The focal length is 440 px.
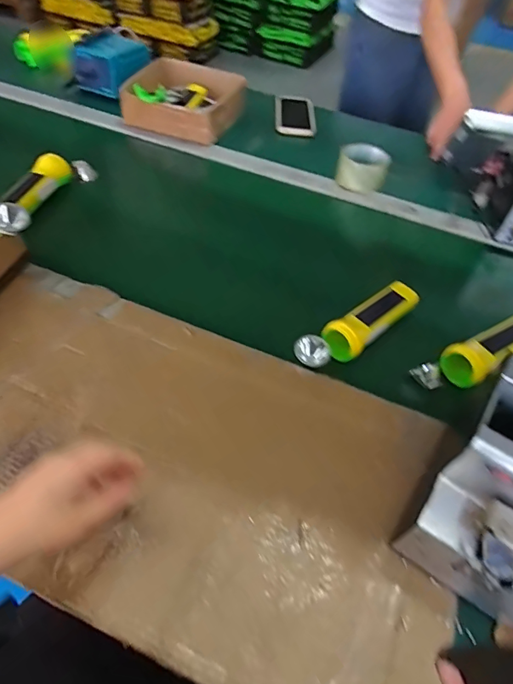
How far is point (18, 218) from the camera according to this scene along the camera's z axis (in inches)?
22.04

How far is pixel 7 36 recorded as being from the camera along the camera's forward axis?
106.7cm

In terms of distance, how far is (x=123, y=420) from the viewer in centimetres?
52.4

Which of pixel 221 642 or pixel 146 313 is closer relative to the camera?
pixel 221 642

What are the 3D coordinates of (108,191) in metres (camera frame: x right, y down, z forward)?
(-0.276, -0.281, 0.812)

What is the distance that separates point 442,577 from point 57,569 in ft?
1.18

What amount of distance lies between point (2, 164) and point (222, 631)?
0.93m

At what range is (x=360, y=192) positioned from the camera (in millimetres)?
829

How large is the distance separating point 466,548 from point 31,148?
1006 millimetres

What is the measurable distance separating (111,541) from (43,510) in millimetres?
116

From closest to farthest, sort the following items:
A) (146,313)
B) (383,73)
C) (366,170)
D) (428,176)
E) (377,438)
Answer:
(377,438) → (146,313) → (366,170) → (428,176) → (383,73)

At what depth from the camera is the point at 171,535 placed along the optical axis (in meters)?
0.43

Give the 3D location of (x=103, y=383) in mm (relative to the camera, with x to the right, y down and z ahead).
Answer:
(-186, 50, 531)

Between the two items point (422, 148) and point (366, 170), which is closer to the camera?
point (366, 170)

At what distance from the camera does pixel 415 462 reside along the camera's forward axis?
50.0 cm

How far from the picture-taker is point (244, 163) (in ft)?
2.81

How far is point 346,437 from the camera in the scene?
0.53 meters

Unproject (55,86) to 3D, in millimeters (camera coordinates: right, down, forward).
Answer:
(-491, -625, 1067)

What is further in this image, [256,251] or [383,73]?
[383,73]

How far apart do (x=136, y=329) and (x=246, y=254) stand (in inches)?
18.03

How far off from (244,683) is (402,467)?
0.26 metres

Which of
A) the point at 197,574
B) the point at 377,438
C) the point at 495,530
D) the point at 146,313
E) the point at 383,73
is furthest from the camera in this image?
the point at 383,73

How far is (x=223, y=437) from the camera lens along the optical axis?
0.55 metres
